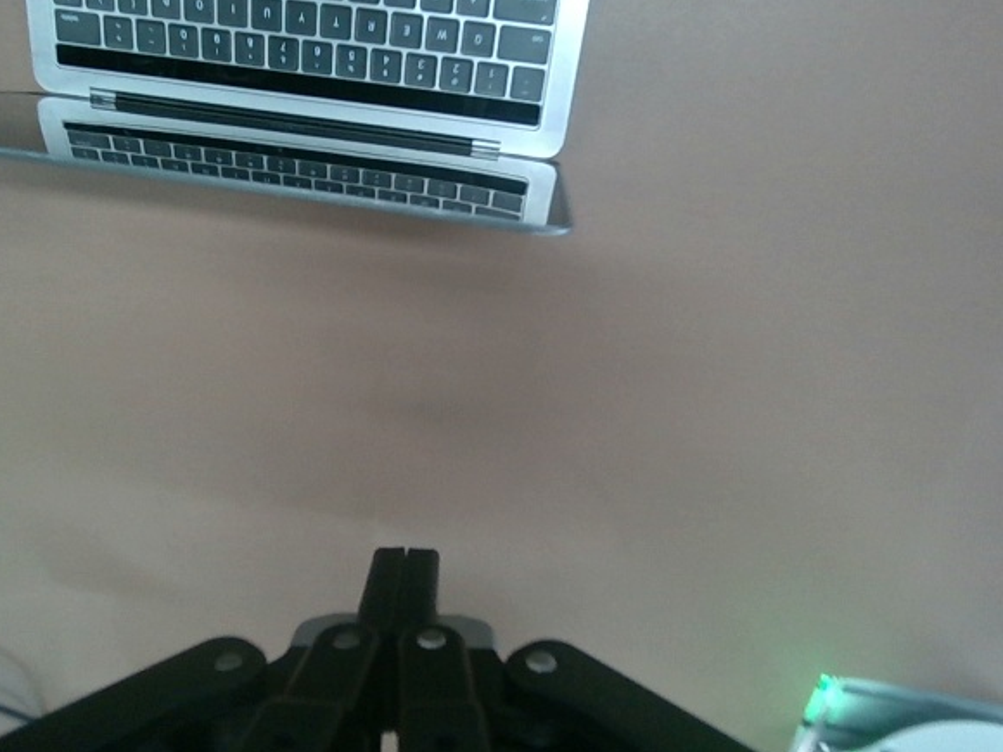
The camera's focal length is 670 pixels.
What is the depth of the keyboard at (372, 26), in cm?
36.6
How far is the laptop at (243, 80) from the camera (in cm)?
37.8
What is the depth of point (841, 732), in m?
0.484
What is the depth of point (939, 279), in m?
0.366
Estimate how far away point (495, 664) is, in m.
0.118
